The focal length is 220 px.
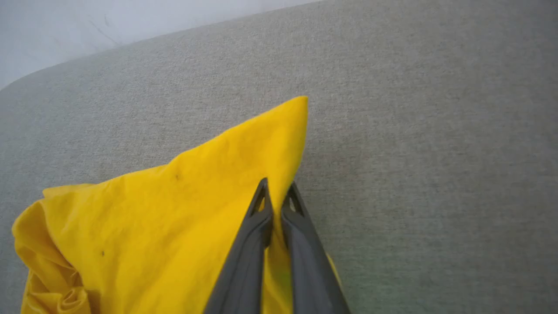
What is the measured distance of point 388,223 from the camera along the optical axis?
0.432 feet

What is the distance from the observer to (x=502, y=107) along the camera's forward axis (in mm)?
149

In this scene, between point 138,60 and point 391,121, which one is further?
point 138,60

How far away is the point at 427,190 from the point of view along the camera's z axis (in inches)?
5.30

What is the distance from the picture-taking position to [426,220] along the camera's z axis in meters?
0.128

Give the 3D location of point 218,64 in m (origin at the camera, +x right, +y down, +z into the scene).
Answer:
(-0.068, -0.103, 0.241)

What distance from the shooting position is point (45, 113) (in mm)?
285

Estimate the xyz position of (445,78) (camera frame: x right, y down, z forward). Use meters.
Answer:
(0.135, -0.062, 0.169)

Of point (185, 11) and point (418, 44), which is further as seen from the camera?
point (185, 11)

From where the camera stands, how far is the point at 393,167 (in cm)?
14.5

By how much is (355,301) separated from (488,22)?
0.891ft

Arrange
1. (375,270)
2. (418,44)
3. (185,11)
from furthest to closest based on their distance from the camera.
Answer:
(185,11)
(418,44)
(375,270)

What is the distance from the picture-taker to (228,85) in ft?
0.715

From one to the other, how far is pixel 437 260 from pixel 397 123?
9.3 cm

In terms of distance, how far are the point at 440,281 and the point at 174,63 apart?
32.8 centimetres

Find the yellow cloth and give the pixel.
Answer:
(174,209)

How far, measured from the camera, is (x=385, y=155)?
15.0 cm

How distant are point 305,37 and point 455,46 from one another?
14.1 cm
